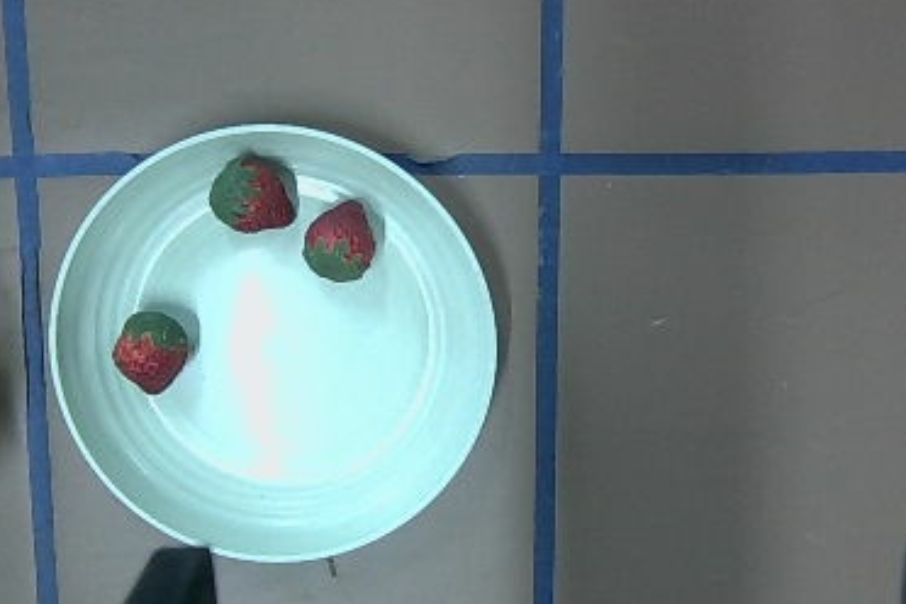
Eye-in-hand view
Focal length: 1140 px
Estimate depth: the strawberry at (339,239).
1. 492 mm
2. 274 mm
1
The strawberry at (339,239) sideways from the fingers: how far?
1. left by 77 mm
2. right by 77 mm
1
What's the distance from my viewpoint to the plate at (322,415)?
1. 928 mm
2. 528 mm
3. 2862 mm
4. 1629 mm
2
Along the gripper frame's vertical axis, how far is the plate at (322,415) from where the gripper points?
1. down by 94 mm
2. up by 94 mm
1
